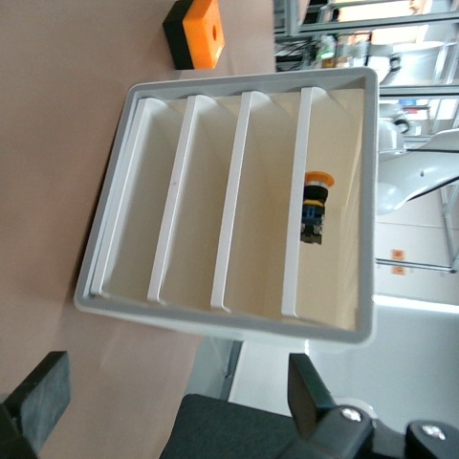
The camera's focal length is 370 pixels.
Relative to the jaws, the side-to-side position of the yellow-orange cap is 13 cm right.
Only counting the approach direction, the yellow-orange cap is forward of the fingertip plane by 25 cm.
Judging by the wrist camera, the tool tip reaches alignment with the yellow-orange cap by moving up.
